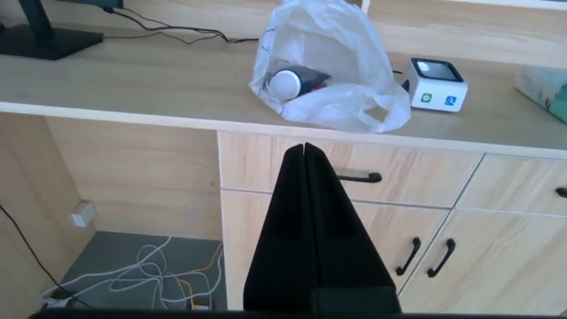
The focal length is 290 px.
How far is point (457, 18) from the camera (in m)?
0.807
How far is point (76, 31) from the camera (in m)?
0.737
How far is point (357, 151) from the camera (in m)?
0.496
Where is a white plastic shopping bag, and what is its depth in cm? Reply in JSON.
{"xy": [320, 36], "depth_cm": 65.2}
